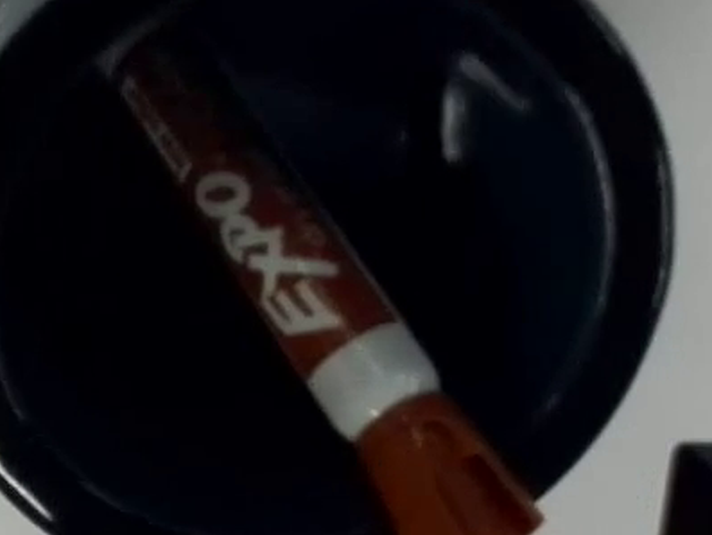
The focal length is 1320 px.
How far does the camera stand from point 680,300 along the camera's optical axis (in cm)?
30.9

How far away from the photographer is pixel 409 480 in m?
0.187

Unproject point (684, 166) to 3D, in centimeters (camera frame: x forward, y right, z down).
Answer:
(29.6, 6.6, -2.1)

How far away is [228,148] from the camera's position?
8.08 inches

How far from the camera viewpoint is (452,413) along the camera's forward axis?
0.626 feet

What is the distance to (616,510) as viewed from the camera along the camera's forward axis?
0.327 metres

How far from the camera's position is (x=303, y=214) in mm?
201

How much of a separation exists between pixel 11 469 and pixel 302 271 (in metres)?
0.052

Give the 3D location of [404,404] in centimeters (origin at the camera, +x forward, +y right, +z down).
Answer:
(19.0, 0.6, 1.9)

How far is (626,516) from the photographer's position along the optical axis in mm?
328

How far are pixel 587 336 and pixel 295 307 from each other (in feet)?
0.135

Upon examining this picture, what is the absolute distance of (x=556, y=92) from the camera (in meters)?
0.181

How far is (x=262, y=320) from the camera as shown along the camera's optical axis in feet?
0.716

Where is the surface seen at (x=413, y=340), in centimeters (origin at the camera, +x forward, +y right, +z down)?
(19.7, 0.8, 1.1)

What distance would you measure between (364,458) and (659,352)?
138 mm
